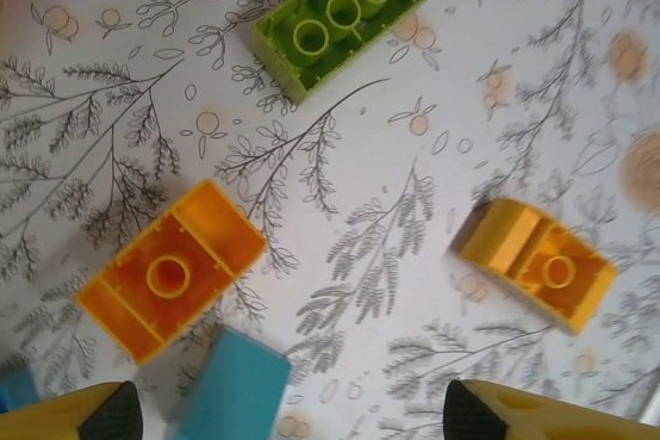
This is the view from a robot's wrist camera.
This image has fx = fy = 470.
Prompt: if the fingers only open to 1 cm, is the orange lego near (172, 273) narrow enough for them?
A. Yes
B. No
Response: B

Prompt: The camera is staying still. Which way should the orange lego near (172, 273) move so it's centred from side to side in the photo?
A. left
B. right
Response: B

